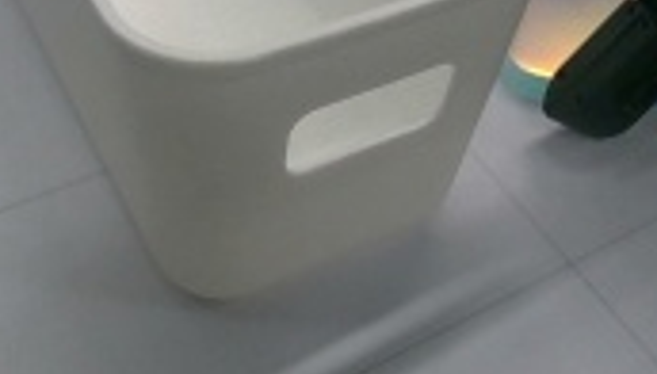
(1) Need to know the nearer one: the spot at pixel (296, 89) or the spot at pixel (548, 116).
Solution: the spot at pixel (296, 89)
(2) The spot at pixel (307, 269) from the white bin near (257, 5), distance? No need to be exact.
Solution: about 109 millimetres
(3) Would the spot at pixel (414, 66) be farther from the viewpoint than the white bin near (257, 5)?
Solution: no
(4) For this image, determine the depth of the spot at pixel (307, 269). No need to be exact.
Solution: about 226 millimetres
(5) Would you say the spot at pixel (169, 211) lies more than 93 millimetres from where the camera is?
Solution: yes
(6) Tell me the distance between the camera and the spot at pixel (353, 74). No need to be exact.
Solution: about 160 millimetres
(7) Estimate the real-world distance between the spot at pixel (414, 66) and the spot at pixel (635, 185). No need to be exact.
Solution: about 118 millimetres
